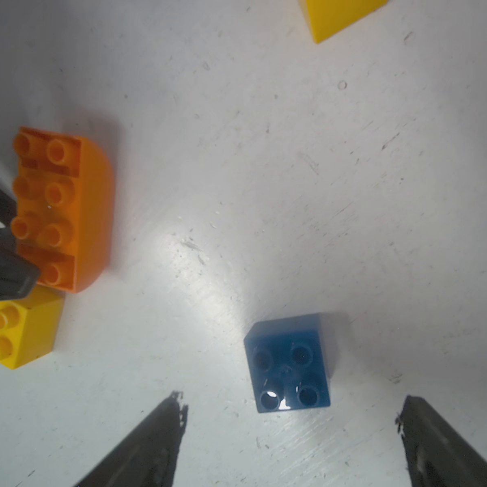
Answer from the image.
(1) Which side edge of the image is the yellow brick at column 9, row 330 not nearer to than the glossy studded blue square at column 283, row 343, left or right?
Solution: right
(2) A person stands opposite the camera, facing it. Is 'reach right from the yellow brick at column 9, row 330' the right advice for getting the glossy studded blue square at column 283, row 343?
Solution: no
